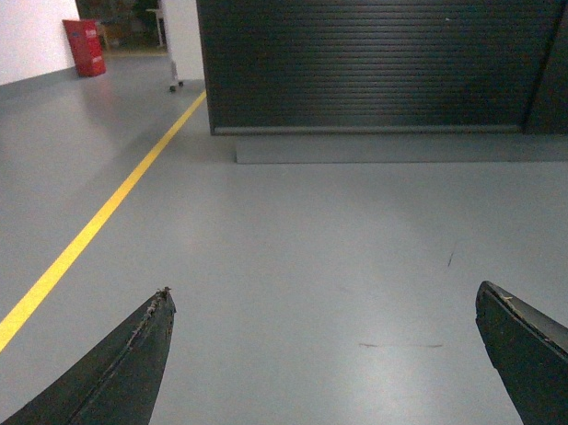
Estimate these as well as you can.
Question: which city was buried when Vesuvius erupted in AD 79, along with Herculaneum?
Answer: Pompeii

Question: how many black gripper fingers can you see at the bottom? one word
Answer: Two

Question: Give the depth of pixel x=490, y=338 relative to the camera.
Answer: roughly 0.09 m

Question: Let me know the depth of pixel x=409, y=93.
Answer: roughly 1.52 m

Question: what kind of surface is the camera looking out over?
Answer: It's a smooth, slightly shiny grey floor indoors.

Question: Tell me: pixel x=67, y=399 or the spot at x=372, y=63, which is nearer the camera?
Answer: pixel x=67, y=399

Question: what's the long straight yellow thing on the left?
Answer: a line marked on the floor

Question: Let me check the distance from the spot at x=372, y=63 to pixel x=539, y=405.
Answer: roughly 1.56 m

